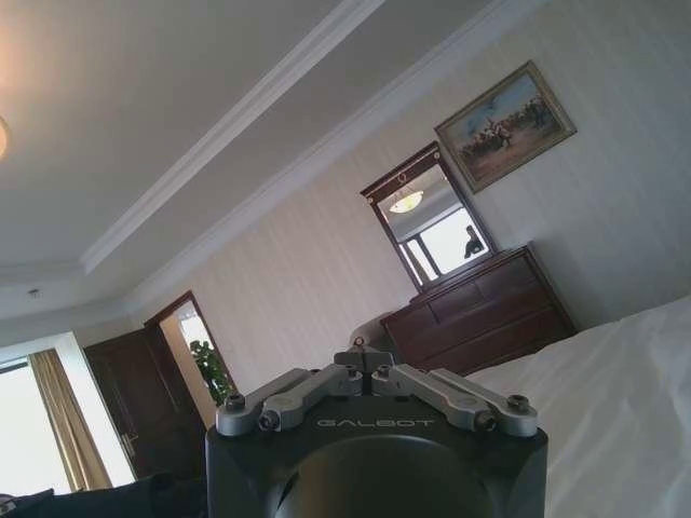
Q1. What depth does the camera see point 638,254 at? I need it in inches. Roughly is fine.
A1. Looks like 108 in.

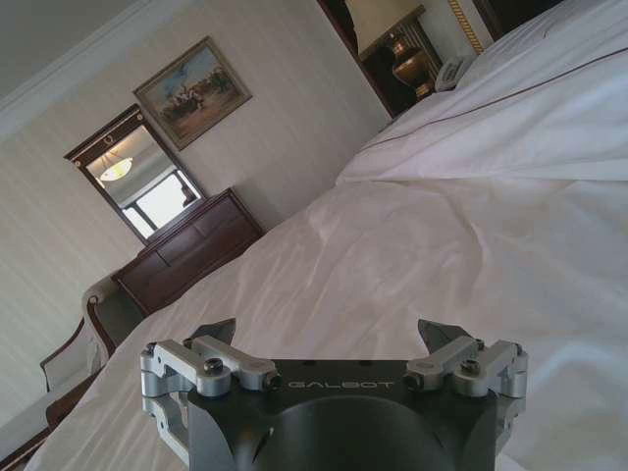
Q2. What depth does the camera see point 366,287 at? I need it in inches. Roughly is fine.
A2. Looks like 22 in.

